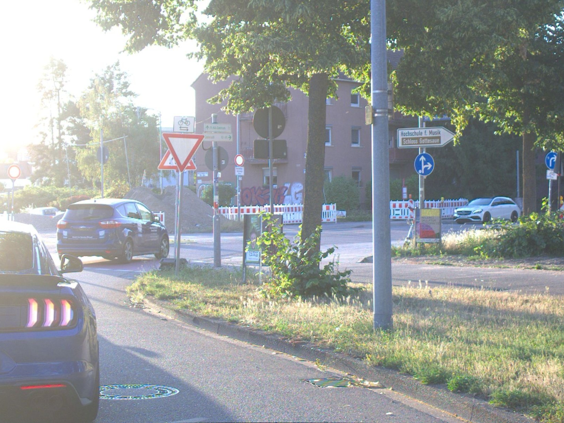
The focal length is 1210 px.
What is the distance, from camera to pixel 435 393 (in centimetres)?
901

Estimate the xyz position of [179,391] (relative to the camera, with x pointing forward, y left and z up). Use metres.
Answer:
(9.64, 0.81, -1.43)

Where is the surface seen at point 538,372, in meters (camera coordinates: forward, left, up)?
(9.56, -2.02, -1.26)

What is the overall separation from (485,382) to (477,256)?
20.0 meters

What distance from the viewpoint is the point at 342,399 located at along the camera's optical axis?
9259 millimetres

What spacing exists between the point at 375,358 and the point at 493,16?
5.78 meters

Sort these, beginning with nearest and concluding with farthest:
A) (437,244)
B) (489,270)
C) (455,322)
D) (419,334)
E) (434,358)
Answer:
(434,358)
(419,334)
(455,322)
(489,270)
(437,244)

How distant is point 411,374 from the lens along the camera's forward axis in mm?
9747

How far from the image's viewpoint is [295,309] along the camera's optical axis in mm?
15798

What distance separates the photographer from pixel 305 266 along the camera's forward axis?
1771 centimetres

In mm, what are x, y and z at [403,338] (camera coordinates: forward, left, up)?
(11814, -1185, -1229)

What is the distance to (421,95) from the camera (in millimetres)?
19801

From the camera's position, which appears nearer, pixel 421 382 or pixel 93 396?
pixel 93 396

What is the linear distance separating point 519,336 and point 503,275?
1030 cm

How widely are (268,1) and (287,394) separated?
6157 millimetres

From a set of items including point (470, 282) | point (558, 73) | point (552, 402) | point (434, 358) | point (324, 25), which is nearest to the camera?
point (552, 402)

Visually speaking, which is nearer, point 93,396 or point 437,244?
point 93,396

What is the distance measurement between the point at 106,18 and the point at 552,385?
12.5m

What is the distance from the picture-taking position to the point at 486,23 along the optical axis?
14445 mm

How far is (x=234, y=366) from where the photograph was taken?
11.1 metres

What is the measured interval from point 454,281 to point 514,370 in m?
11.3

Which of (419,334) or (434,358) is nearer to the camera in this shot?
(434,358)

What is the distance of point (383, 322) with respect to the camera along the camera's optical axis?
1337 centimetres
